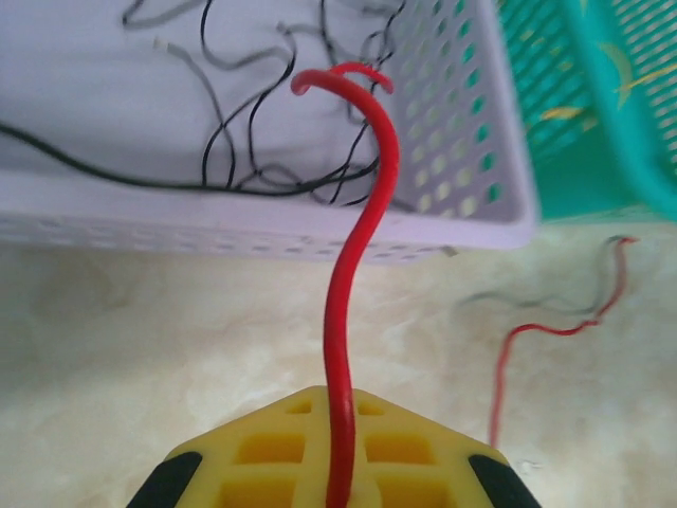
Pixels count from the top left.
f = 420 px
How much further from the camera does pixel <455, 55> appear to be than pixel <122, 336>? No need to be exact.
approximately 39 mm
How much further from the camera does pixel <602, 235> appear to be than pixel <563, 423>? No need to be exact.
approximately 62 mm
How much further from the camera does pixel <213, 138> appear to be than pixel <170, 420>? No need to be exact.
approximately 37 mm
